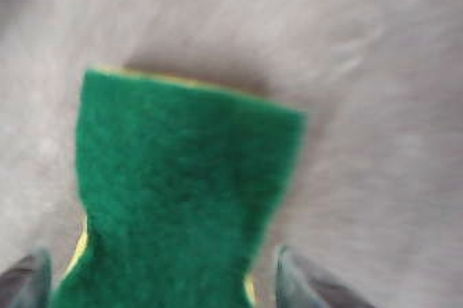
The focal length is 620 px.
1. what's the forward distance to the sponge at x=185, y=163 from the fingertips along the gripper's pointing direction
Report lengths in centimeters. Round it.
5
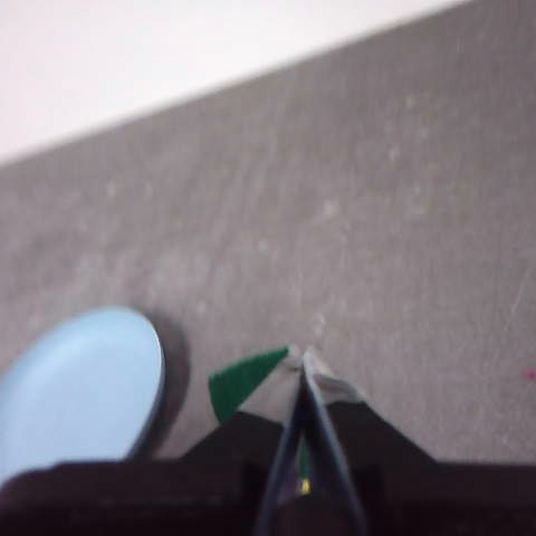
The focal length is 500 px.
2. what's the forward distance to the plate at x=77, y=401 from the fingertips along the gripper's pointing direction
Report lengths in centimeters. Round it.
27
